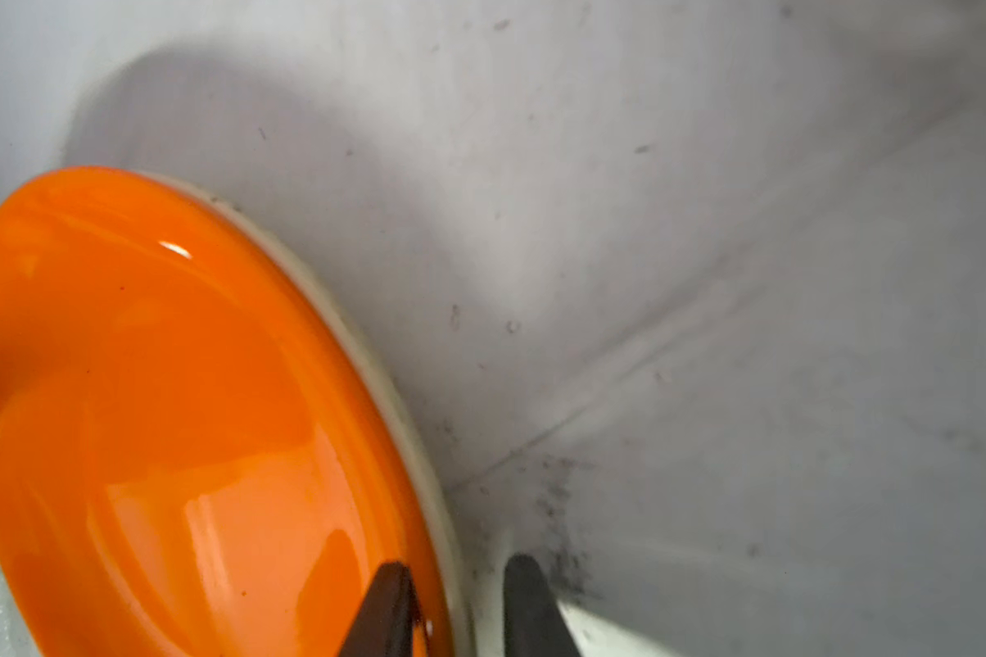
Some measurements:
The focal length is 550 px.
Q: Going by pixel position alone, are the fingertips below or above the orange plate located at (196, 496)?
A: Below.
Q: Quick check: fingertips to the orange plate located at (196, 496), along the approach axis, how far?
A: Approx. 1.2 inches.
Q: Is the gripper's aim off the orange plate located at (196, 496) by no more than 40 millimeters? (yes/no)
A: No
